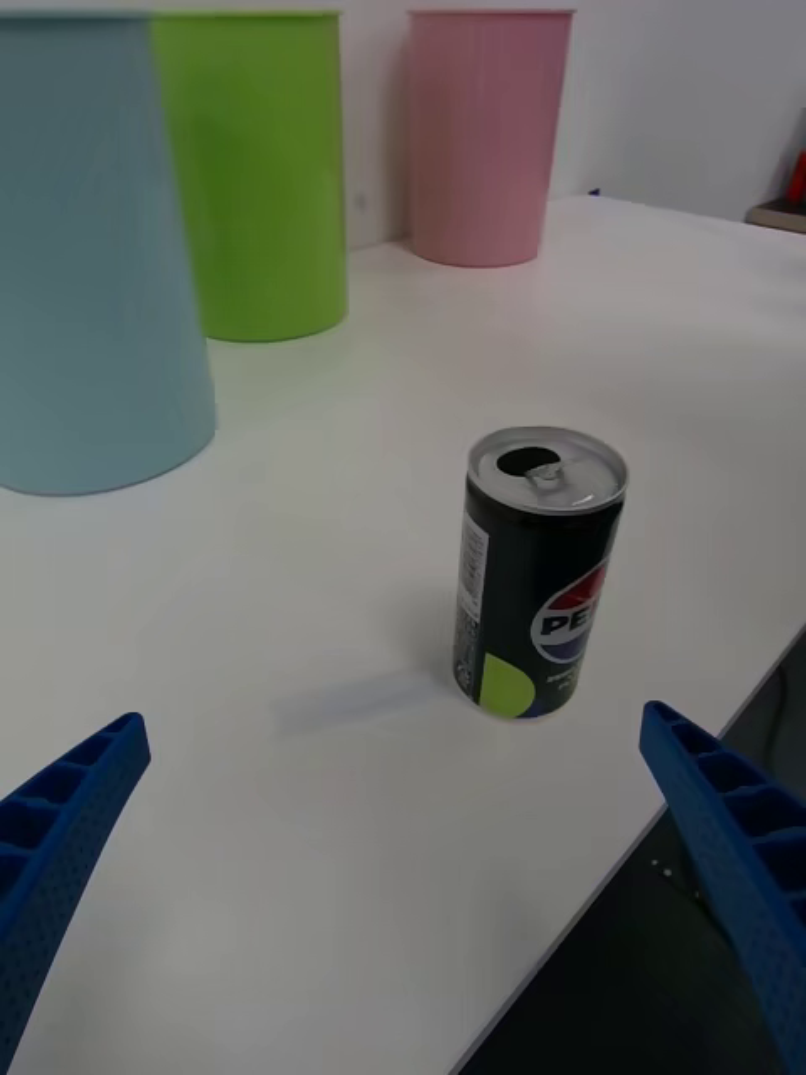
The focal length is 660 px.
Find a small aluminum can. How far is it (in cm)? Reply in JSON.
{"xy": [538, 575], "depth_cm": 21.4}
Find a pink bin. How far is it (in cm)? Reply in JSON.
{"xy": [487, 133], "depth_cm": 63.9}
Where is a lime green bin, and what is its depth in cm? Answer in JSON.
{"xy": [256, 170], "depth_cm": 47.7}
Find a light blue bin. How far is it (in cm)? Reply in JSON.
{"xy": [86, 254], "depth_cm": 31.3}
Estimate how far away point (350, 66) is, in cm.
65.8
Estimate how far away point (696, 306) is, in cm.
62.6
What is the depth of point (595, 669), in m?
0.281
